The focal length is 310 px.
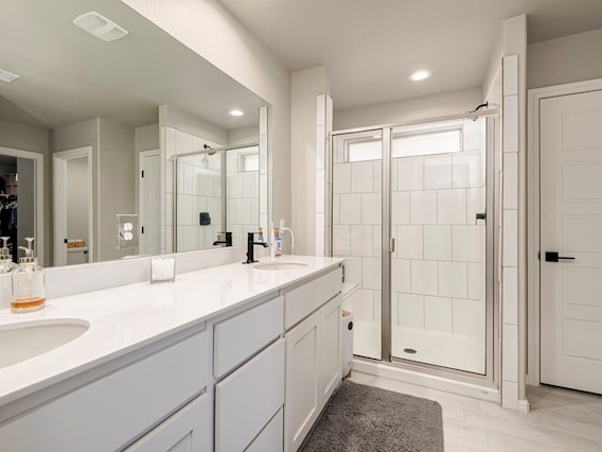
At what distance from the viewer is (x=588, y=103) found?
215 cm

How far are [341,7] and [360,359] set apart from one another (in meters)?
2.48

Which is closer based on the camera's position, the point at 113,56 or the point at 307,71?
the point at 113,56

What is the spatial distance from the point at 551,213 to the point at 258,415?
236 cm

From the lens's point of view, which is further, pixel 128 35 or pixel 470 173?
pixel 470 173

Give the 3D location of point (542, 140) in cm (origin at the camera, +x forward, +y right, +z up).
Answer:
(223, 171, 60)

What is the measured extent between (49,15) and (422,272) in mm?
2739

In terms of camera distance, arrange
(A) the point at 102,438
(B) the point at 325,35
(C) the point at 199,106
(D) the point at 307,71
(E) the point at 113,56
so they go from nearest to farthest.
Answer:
(A) the point at 102,438, (E) the point at 113,56, (C) the point at 199,106, (B) the point at 325,35, (D) the point at 307,71

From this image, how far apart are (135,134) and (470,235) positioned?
2429mm

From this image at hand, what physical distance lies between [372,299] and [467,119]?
5.31 feet

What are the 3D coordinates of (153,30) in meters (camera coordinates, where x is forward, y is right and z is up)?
(1.35, -0.66, 0.87)

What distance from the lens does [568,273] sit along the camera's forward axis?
7.22ft

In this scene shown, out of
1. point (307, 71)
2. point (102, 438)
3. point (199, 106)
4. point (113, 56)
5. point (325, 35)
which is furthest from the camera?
point (307, 71)

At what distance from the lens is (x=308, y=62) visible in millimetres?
2457

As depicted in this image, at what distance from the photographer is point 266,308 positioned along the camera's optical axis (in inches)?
45.3

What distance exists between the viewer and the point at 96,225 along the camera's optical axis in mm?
1182

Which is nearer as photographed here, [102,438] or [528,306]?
[102,438]

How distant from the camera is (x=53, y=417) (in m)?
0.50

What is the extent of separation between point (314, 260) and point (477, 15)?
1854 millimetres

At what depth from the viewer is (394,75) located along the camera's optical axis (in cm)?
272

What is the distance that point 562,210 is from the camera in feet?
7.24

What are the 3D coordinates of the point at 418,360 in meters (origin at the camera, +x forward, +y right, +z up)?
(2.39, 0.90, -1.03)

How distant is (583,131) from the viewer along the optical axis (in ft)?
7.07
